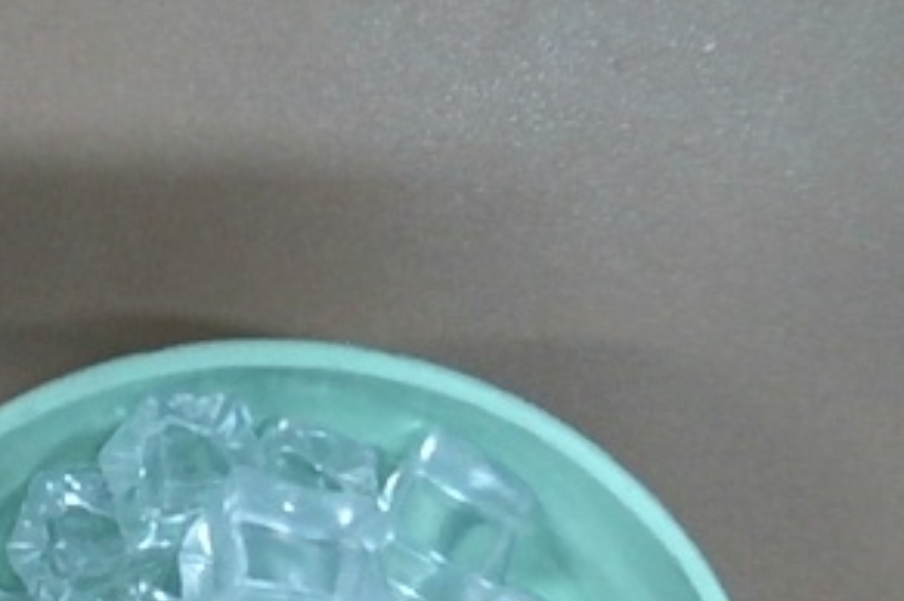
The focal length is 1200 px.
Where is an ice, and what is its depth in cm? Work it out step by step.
Location: (171, 453)
Edge pixels: (118, 523), (220, 394)
Apparent size = √((220 − 118)² + (523 − 394)²) = 164 px
Physical size ≈ 2.5 cm
Depth = focal length × physical size / apparent size = 1200 × 2.5 / 164 = 18.3 cm
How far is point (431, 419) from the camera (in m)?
0.161
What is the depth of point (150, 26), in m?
0.187
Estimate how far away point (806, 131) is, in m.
0.192
